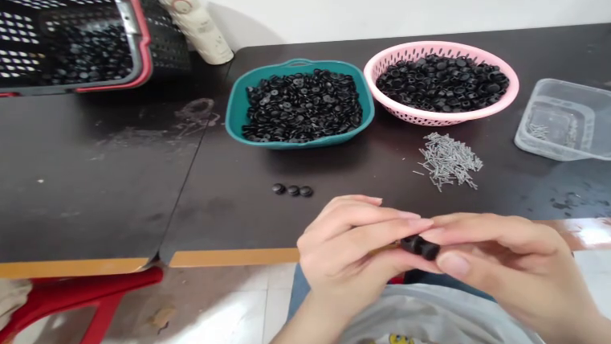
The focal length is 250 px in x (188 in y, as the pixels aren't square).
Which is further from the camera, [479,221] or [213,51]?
[213,51]

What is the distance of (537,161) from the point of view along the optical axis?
34.5 centimetres

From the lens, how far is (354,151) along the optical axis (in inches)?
16.23

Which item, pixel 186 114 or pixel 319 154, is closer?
pixel 319 154

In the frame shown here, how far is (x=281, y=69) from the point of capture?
41.4cm

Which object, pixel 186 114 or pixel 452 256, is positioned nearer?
pixel 452 256

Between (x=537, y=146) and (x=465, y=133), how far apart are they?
0.101 meters

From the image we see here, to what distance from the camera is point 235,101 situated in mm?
392

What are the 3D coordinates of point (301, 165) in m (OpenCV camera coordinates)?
(-0.006, -0.016, 0.419)

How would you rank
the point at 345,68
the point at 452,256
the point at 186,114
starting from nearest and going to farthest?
the point at 452,256, the point at 345,68, the point at 186,114

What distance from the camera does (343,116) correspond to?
398 mm

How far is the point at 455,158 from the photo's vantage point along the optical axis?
1.184 feet

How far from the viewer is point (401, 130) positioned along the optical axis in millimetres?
411

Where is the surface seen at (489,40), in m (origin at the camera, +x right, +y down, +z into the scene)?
(0.446, -0.418, 0.493)

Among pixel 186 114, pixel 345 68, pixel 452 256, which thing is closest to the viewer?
pixel 452 256

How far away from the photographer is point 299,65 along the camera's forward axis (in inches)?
16.06

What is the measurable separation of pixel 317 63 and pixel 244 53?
0.275 meters

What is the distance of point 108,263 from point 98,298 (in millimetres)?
706

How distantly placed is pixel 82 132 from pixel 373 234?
24.17 inches

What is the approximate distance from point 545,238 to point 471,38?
2.140 feet

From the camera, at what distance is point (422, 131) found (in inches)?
15.74

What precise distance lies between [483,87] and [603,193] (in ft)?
0.825

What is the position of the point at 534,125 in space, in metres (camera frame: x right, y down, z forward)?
(0.379, -0.097, 0.365)
